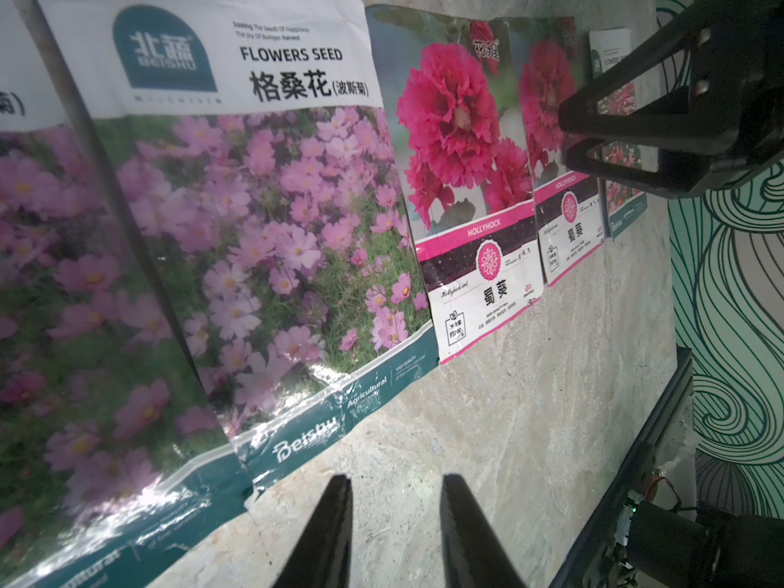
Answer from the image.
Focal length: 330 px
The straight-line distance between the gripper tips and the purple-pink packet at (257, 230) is 4 inches.
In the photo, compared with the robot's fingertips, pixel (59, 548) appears lower.
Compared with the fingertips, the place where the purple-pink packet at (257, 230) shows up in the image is higher.
